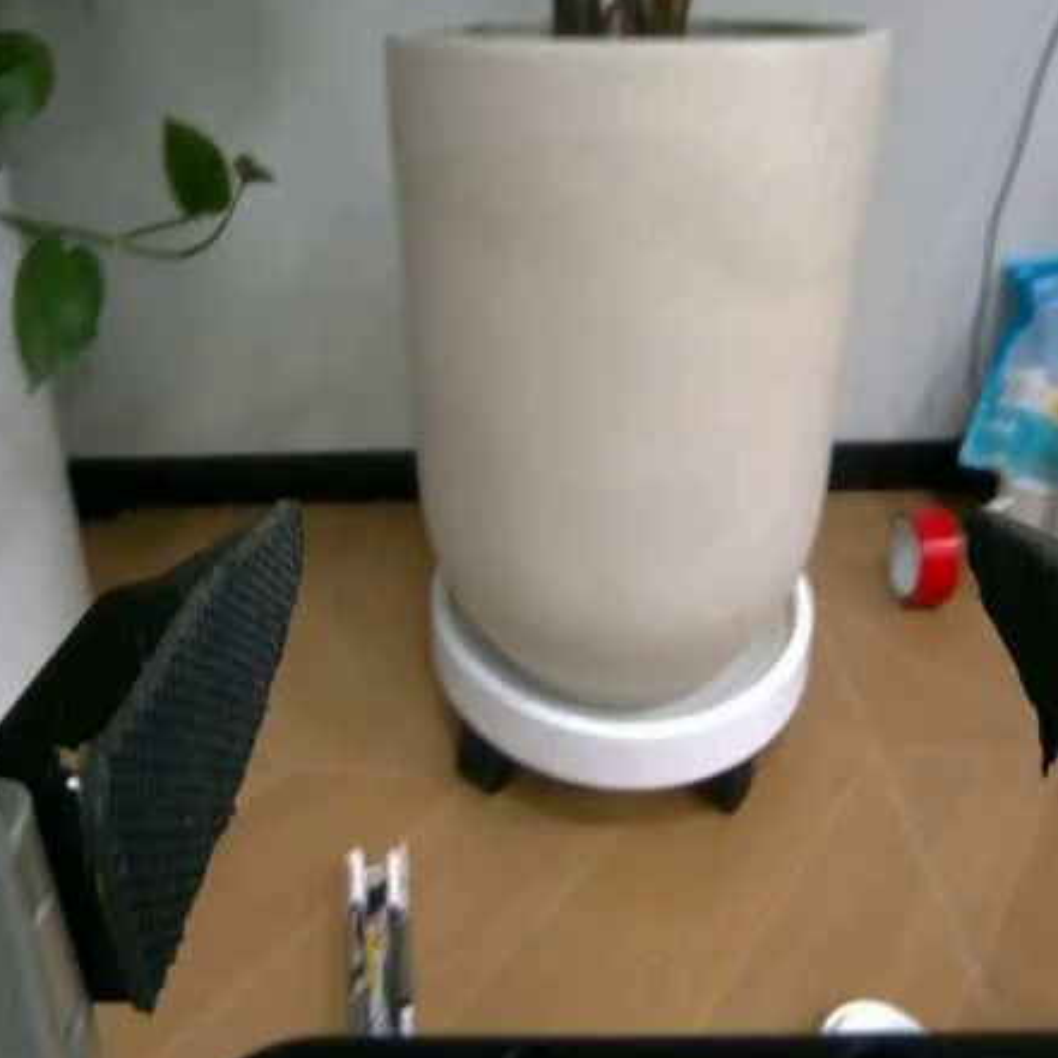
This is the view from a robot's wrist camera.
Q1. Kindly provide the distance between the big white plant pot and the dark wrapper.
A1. roughly 40.2 cm

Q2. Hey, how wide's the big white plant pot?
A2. roughly 34.1 cm

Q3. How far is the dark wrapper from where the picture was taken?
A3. roughly 61.5 cm

